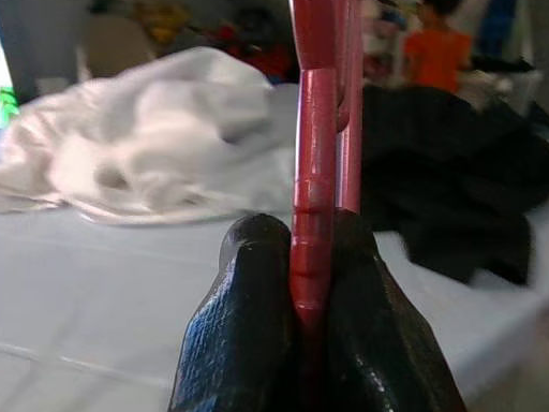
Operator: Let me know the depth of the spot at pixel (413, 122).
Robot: Somewhere near 36.3 centimeters.
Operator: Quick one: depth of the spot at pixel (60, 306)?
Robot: The depth is 27.9 centimeters.
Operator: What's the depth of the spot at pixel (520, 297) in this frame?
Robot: Depth: 28.2 centimeters.
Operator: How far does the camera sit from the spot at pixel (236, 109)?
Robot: Approximately 40.1 centimeters.
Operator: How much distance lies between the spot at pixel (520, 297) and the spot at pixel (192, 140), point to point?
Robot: ~26.9 centimeters
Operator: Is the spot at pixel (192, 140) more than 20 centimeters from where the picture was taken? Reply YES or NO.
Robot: YES.
